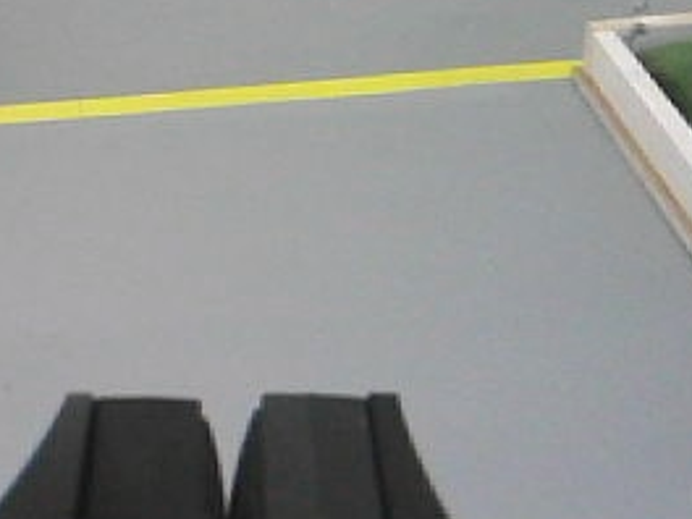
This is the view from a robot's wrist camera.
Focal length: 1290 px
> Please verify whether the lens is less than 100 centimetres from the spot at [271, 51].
No.
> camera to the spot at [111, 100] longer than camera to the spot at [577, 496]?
Yes.
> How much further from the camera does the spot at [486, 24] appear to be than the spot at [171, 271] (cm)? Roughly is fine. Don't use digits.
Fifty-three centimetres.
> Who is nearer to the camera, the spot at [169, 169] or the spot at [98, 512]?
The spot at [98, 512].
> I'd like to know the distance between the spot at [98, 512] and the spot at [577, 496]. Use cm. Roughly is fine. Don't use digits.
One hundred twenty-four centimetres.
